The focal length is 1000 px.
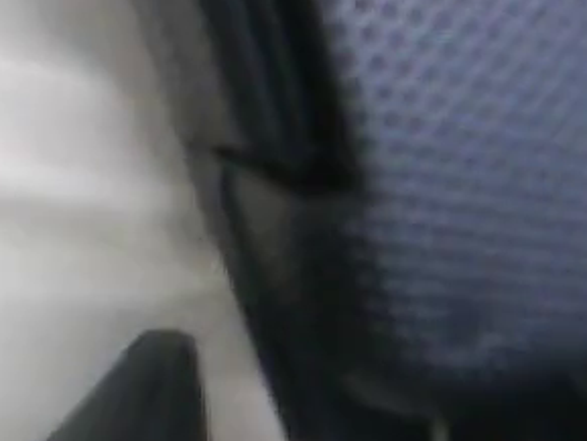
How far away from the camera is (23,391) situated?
0.14m

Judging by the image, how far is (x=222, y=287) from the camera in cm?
14.1

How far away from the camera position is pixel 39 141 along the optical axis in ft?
0.43

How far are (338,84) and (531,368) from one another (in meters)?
0.03

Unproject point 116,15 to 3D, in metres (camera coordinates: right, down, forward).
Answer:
(-0.023, -0.026, 0.129)

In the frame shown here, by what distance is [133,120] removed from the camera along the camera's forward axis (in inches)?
5.22

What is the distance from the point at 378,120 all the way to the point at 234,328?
2.72 inches

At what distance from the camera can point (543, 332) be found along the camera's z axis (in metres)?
0.09

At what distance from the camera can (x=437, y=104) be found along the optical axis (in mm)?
81

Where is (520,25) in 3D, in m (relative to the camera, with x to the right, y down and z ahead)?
(0.019, -0.016, 0.081)

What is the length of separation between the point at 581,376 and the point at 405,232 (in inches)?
0.94

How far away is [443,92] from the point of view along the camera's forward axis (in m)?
0.08

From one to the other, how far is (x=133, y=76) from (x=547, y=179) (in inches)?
2.57

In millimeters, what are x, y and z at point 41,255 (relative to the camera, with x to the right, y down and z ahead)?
(-33, 5, 134)

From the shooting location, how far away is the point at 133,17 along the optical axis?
129 mm

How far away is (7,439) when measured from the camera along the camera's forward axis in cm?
13.8
